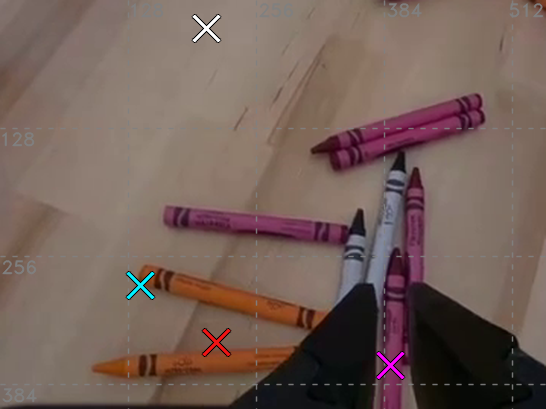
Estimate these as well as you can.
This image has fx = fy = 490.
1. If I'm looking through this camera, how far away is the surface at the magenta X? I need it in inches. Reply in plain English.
The camera is 7.9 inches from the surface at the magenta X.
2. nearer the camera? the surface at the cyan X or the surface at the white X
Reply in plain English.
That would be the surface at the cyan X.
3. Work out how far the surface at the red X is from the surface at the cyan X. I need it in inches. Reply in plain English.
1.6 inches
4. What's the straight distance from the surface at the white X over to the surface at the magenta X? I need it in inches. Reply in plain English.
That's roughly 7.3 inches.
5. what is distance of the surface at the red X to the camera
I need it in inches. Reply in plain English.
Around 8.2 inches.
